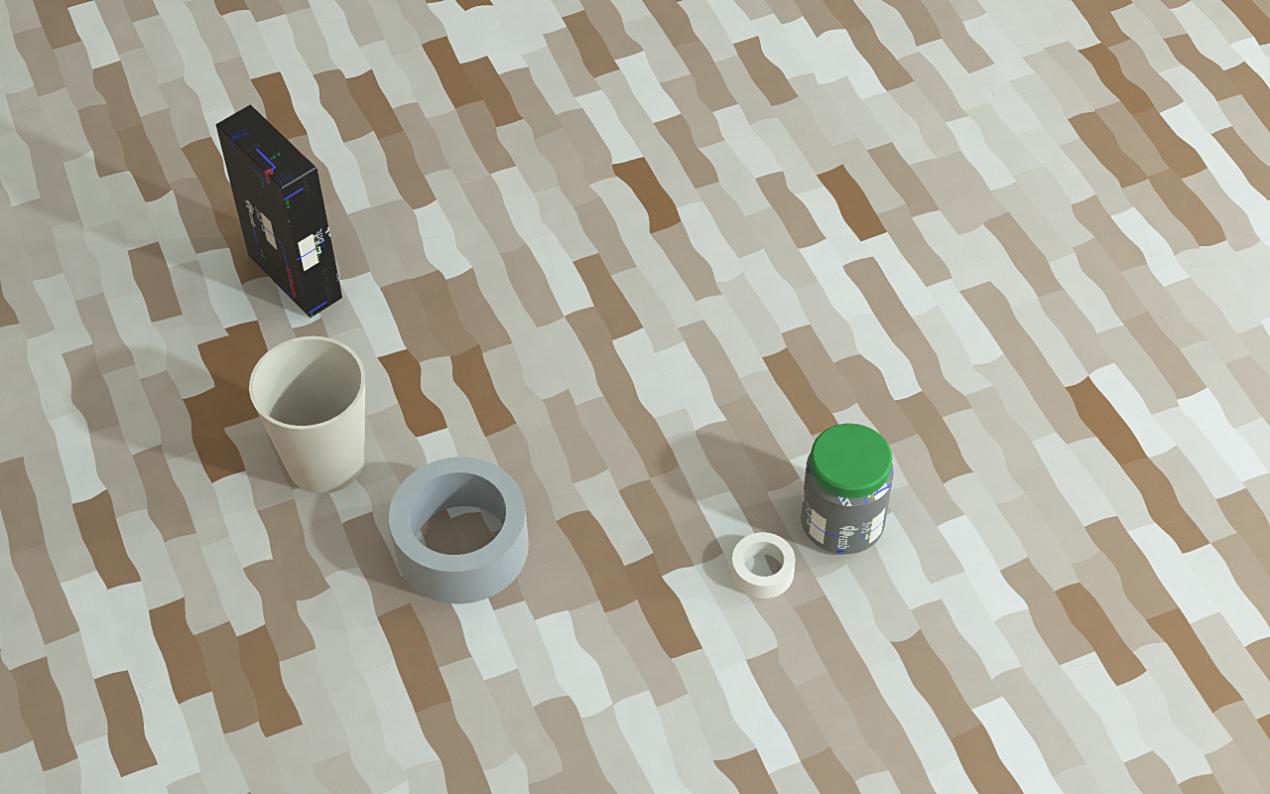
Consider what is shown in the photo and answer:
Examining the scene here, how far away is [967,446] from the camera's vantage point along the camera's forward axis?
65.23 inches

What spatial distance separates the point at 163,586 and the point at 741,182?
2.064 ft

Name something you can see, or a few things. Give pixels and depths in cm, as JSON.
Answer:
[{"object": "cup", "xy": [310, 398], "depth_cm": 163.6}]

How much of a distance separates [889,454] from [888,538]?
9.6cm

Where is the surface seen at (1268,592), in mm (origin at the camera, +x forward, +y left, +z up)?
(1573, -493, -152)

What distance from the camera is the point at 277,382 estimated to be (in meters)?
1.60

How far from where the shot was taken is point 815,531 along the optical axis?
1582 mm

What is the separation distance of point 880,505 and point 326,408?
0.46 m

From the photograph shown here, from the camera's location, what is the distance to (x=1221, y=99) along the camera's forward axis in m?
1.89

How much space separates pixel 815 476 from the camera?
153.8 centimetres

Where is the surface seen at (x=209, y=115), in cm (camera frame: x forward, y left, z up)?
(188.5, 39.6, 26.2)

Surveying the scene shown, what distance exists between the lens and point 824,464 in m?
1.53

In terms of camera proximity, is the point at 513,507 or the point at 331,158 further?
the point at 331,158

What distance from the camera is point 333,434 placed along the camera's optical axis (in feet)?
5.11

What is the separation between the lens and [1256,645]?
1.54m

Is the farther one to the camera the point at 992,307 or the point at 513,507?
the point at 992,307

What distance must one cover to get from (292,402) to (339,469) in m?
0.07

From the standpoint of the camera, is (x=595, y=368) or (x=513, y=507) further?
(x=595, y=368)
